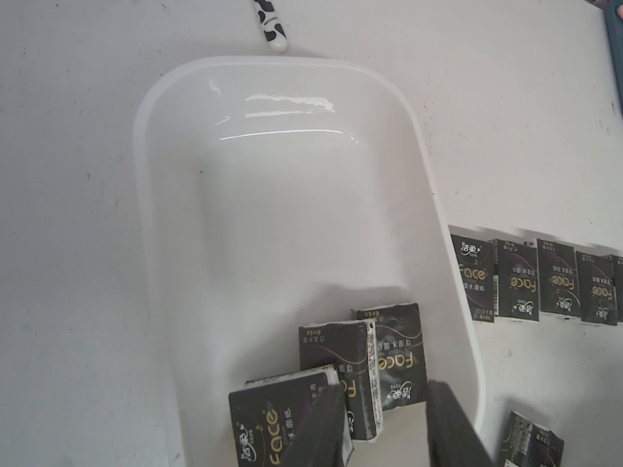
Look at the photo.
sideways offset the box at (398, 326) vs gripper
Tell me briefly.
It's 2.8 cm to the right.

Quick check: fingertips to the box at (398, 326), along the approach axis, how far? Tell me briefly.
Looks like 9.9 cm.

